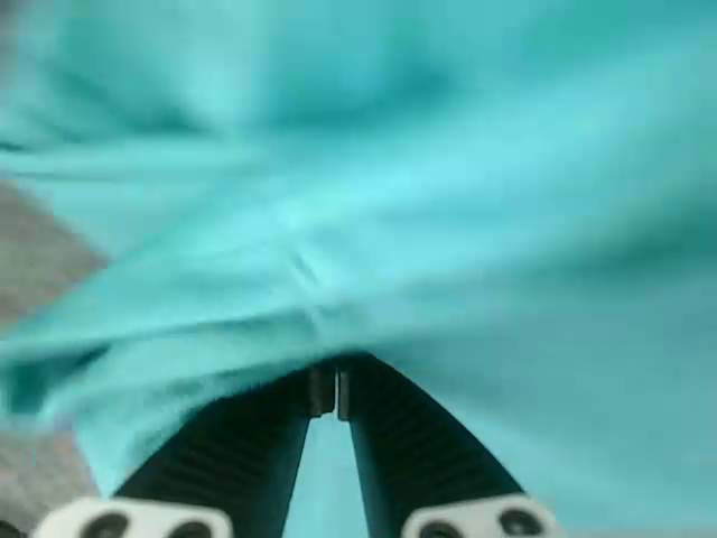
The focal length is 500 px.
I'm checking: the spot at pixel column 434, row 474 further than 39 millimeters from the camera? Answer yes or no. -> Yes.
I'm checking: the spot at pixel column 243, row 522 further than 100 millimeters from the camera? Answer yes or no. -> No.
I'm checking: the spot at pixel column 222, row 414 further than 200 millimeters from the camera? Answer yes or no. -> No.
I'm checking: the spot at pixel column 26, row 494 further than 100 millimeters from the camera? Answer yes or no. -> Yes.
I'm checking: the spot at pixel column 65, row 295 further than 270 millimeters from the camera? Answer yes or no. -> No.
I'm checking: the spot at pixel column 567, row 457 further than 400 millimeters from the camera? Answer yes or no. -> No.
